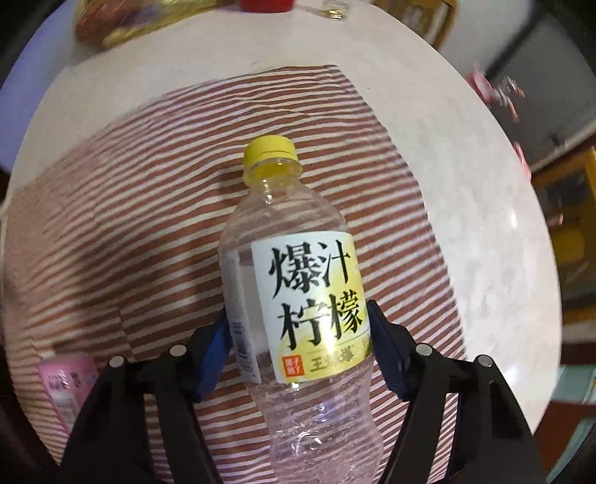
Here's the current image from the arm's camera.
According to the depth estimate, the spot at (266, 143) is ten centimetres from the camera.
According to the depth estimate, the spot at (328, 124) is sixteen centimetres from the camera.
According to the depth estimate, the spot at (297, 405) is seven centimetres from the camera.
